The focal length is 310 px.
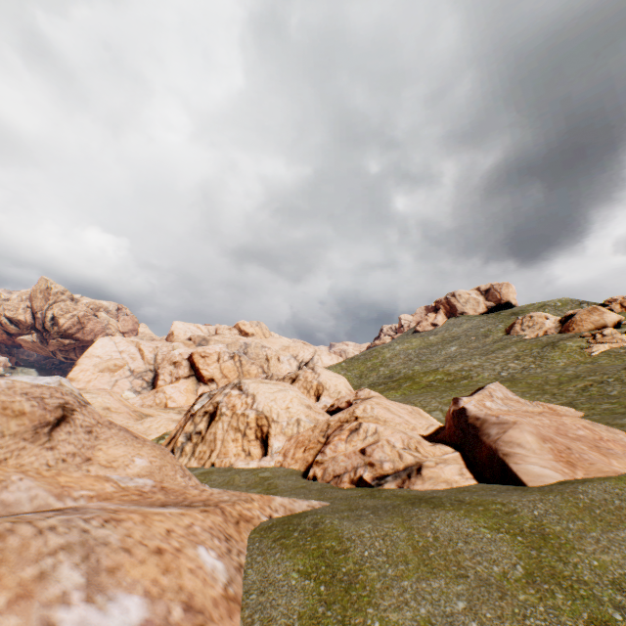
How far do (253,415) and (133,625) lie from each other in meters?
18.4

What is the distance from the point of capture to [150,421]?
96.6 feet

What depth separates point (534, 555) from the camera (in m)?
4.38

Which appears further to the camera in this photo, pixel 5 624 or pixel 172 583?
pixel 172 583

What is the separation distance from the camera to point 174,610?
3.33 metres

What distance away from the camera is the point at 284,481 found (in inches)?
552

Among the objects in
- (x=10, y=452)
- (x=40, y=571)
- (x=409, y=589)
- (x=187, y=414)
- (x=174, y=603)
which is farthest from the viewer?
(x=187, y=414)

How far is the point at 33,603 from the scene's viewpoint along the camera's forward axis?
109 inches

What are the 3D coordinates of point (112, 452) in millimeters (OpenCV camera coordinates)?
(-6780, 4724, 10609)

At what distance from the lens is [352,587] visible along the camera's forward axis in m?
4.07

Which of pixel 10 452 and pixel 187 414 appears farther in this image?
pixel 187 414

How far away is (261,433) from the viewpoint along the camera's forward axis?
20219 millimetres

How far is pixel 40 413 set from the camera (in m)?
9.59

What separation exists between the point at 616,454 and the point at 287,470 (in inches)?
513

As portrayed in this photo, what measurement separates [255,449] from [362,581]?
16970 mm

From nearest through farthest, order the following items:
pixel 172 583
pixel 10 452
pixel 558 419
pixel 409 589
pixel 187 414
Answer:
pixel 172 583 < pixel 409 589 < pixel 10 452 < pixel 558 419 < pixel 187 414

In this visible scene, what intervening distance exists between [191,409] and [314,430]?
13074 millimetres

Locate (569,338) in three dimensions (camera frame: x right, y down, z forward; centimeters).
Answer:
(4576, 462, 5578)

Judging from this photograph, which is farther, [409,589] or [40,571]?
[409,589]

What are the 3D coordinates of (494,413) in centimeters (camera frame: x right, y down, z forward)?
(685, 379, 1182)

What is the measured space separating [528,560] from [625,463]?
26.1 ft

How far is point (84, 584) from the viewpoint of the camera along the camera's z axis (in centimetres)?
314

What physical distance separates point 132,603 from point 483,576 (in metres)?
4.19
